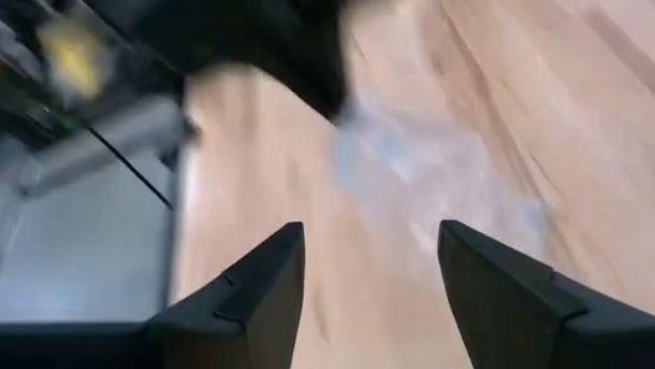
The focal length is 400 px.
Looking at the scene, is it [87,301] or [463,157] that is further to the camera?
[87,301]

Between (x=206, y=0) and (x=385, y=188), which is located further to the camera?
(x=385, y=188)

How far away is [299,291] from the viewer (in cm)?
9.8

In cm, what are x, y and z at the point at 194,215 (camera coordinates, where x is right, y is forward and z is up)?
(-13.2, 39.9, -3.1)

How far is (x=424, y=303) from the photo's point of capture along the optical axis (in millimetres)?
266

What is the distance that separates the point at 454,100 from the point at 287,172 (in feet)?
0.531

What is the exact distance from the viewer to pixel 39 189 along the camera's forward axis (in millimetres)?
2071

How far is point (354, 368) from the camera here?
265 millimetres

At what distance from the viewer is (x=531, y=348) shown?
65mm

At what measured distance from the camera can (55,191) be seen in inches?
78.93

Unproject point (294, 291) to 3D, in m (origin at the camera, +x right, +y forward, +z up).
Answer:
(-0.007, 0.090, -0.024)

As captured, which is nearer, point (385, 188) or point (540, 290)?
point (540, 290)

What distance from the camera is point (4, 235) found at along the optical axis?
2.005m

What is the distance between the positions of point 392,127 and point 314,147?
0.076 m

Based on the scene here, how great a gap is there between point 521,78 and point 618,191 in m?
0.117

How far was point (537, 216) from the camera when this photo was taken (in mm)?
263

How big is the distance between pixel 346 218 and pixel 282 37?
0.171m

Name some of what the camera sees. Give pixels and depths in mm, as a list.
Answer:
- wrapper (433, 183): 307 mm
